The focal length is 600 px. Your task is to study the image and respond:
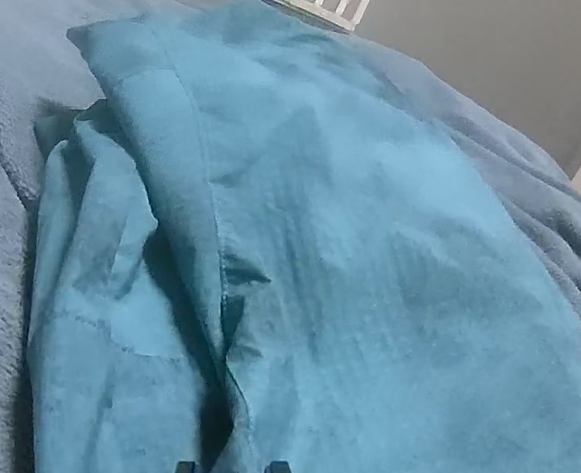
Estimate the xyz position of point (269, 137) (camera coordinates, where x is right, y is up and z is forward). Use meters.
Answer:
(-0.009, 0.043, 0.255)

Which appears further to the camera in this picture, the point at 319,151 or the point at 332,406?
the point at 319,151

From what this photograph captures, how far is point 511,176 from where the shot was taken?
729 millimetres

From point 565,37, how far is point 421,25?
0.821 metres

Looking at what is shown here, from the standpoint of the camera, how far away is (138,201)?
0.698 ft

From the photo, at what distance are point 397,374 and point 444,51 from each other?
7.708 ft

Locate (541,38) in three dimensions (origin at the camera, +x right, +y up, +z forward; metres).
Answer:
(1.149, 0.931, 2.451)

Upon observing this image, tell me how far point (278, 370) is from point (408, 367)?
0.162ft

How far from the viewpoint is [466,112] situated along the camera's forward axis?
2.957ft

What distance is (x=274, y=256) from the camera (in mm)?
211

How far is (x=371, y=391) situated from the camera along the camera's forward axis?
18.8 centimetres

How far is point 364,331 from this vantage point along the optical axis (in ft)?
0.666

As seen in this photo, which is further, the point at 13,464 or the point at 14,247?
the point at 14,247

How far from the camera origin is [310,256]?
213 mm

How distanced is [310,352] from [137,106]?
12.2 centimetres

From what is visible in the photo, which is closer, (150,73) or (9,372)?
(9,372)

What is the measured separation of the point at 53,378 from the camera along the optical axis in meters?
0.152
